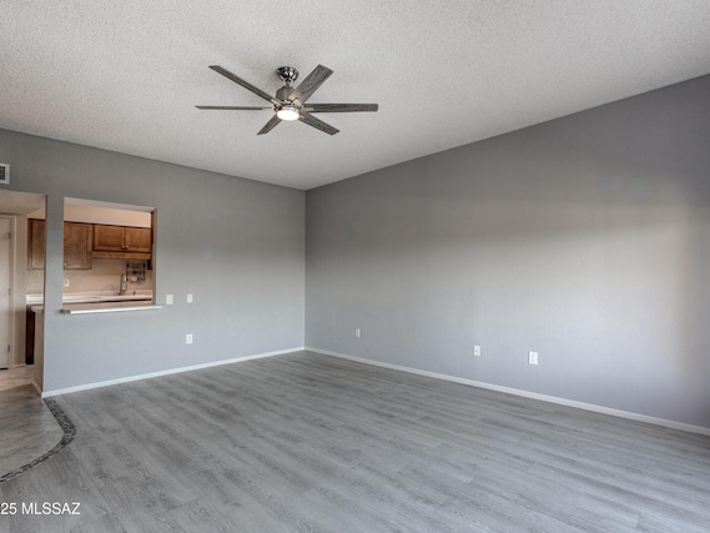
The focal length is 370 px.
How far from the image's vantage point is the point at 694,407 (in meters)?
2.84

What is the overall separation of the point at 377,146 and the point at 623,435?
3.62 m

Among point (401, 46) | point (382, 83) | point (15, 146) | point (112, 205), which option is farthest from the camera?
point (112, 205)

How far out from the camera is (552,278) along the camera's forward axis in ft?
11.9

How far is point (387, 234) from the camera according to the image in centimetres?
520

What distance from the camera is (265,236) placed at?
5.97 meters

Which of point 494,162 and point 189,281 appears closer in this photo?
point 494,162

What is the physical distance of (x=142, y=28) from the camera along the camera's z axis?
2.36 metres

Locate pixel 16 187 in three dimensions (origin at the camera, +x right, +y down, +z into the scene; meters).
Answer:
(-3.40, -0.79, 3.93)

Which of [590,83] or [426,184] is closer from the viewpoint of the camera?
[590,83]

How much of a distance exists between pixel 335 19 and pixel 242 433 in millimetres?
3006

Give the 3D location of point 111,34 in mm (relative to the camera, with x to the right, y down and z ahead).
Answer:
(-1521, -1455, 2417)

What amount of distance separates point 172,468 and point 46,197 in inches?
131

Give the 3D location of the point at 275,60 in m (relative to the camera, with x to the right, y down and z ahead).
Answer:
(-0.55, -1.44, 2.65)

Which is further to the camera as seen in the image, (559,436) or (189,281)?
(189,281)

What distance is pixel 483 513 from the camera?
195 cm

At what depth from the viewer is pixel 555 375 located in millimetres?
3575

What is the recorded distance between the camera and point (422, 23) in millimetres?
2264

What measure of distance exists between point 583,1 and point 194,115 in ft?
10.3

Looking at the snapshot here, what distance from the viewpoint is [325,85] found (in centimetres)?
297

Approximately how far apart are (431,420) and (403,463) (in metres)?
0.82

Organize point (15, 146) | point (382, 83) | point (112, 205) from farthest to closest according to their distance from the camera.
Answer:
point (112, 205)
point (15, 146)
point (382, 83)

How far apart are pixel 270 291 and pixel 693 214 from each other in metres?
5.16
